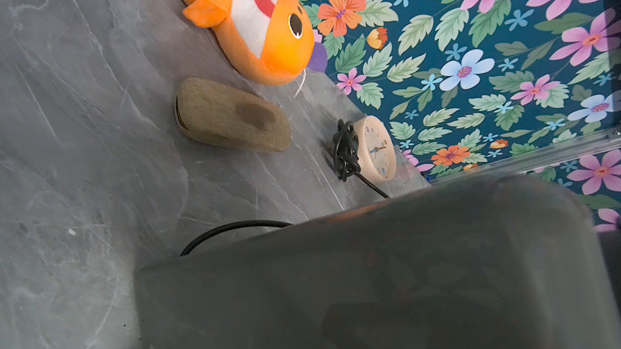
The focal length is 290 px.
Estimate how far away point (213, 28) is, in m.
0.343
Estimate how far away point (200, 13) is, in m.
0.311
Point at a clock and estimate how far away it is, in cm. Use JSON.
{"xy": [376, 152], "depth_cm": 56.3}
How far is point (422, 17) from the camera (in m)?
0.480
